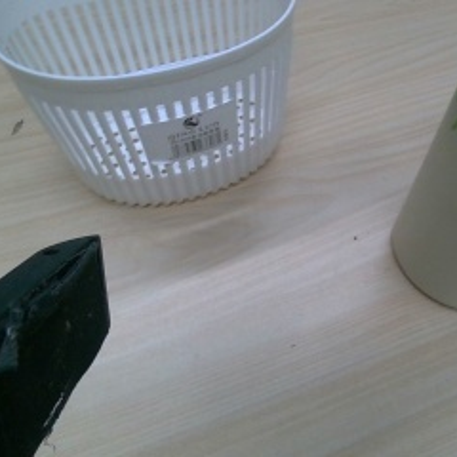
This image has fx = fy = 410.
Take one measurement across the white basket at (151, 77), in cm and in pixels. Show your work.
Physical span ≈ 13.2 cm
Edges: (29, 102), (284, 102)
Span in the image = 284 − 29 = 255 px
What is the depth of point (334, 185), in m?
0.271
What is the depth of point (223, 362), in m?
0.208
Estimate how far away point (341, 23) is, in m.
0.377
